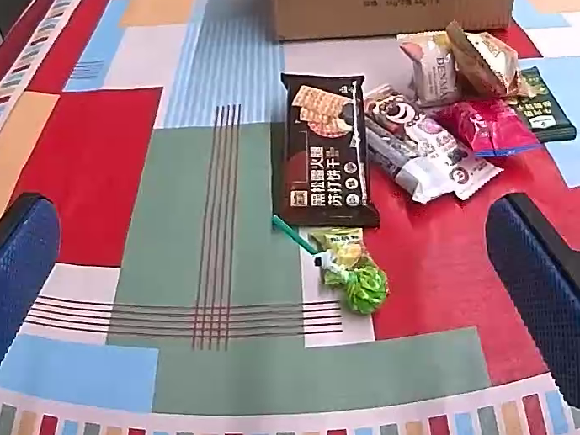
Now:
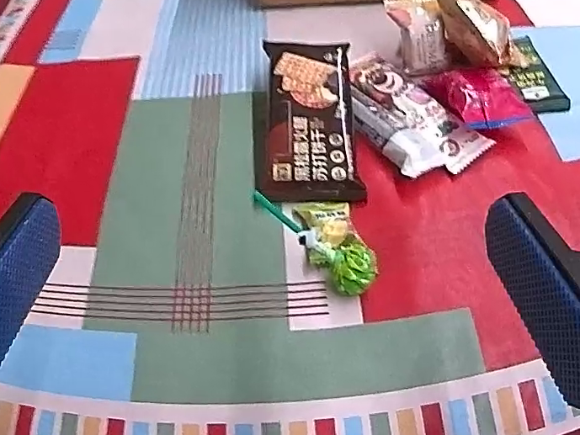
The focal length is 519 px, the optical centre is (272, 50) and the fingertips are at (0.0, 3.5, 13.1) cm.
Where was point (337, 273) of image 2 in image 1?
[350, 293]
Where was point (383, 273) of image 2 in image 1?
[394, 293]
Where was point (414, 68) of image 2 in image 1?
[426, 100]
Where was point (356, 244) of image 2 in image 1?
[369, 266]
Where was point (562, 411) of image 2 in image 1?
[564, 423]
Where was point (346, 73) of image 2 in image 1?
[360, 104]
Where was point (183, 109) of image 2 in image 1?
[203, 138]
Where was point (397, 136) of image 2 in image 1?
[409, 165]
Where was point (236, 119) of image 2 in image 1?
[255, 148]
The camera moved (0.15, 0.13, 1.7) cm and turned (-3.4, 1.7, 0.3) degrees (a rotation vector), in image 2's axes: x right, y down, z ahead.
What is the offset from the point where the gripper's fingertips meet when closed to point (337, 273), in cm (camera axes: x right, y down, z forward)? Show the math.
Match in image 1: (350, 293)
Lens distortion: too large to triangulate
Depth ≈ 24.7 cm
Right of the camera ≈ 3.3 cm
Down from the camera ≈ 11.5 cm
From the fingertips = (right, down, depth) − fingertips = (3.3, 11.5, 24.7) − (0.0, 3.5, 13.1) = (3.3, 8.0, 11.6) cm
Would closing now pinch that exact spot? no
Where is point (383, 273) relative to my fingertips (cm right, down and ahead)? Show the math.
Match in image 1: (394, 293)
Lens distortion: too large to triangulate
Depth ≈ 25.1 cm
Right of the camera ≈ 5.9 cm
Down from the camera ≈ 11.8 cm
From the fingertips = (right, down, depth) − fingertips = (5.9, 11.8, 25.1) − (0.0, 3.5, 13.1) = (5.9, 8.3, 12.0) cm
Would closing now pinch that exact spot? no
